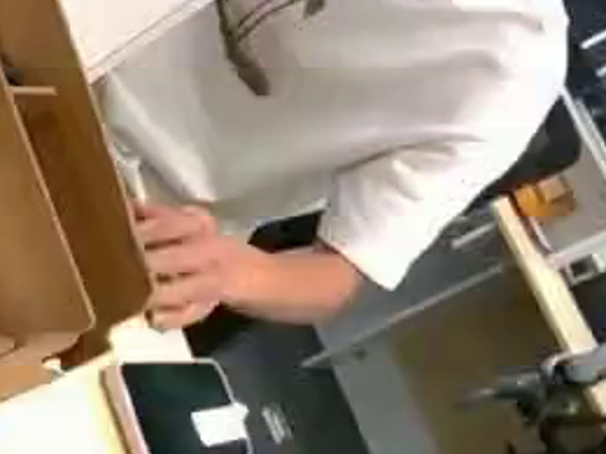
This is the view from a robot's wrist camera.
The point at (x=383, y=80) lies at roughly 87.5 cm from the camera.
The point at (x=360, y=229) lies at roughly 88.5 cm from the camera.
The point at (x=397, y=220) lies at roughly 88.5 cm from the camera.
The point at (x=12, y=220) lies at roughly 36.2 cm from the camera.
The point at (x=3, y=303) lies at roughly 36.3 cm from the camera.
Between the point at (x=383, y=80) and the point at (x=12, y=220), the distance is 55.0 cm.
